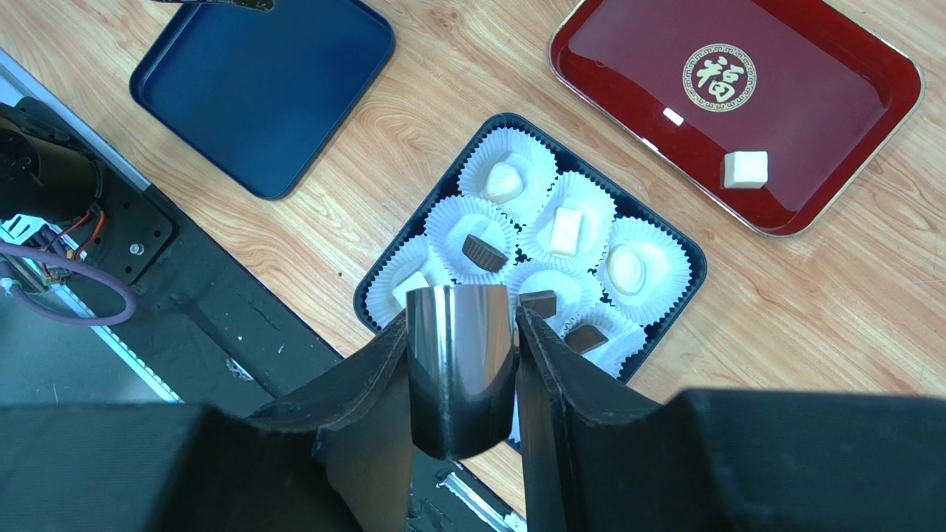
to line up with the gripper, the red tray @ x=809, y=93 should go in the frame to the left.
Relative to the white cube @ x=747, y=163, the gripper is on the left.
